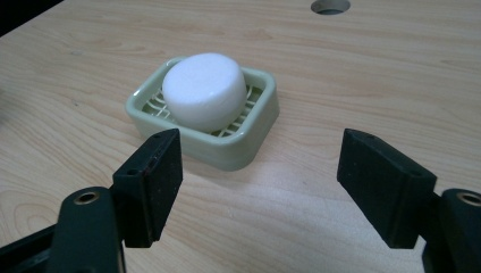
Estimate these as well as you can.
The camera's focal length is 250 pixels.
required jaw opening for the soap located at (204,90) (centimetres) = 6.1
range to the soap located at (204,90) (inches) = 7.1
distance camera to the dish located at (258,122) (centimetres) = 18.5
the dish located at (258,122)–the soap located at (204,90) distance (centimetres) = 4.6
